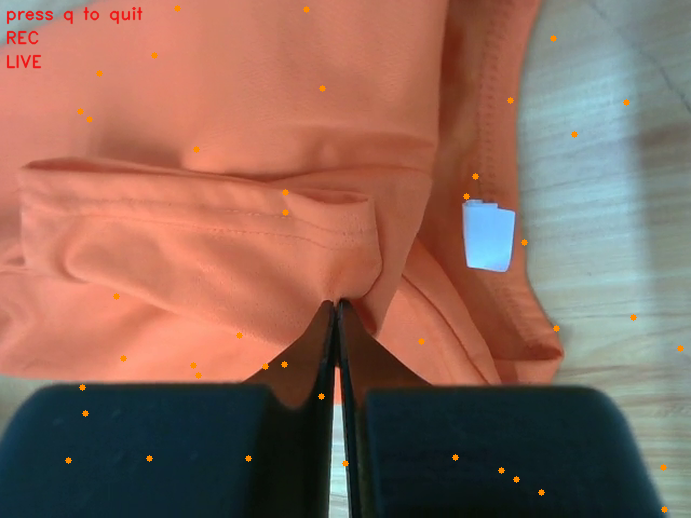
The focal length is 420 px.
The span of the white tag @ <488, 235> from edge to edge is 18 mm.
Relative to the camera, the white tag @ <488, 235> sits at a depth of 156 mm.
